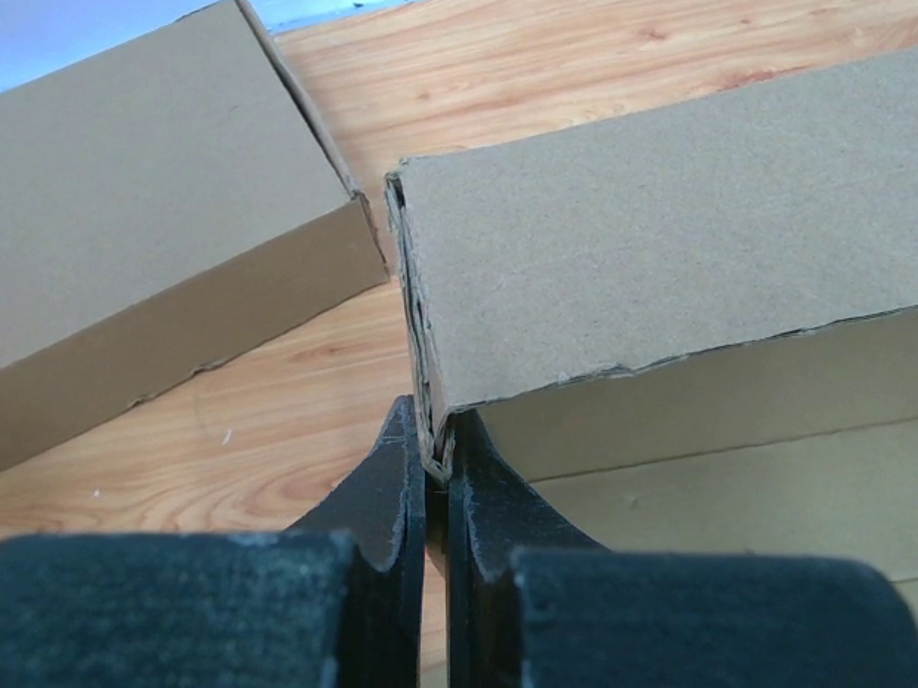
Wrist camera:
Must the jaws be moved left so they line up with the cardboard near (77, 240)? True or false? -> true
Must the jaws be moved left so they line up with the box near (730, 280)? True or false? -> false
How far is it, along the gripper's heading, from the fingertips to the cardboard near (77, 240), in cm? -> 13.5 centimetres
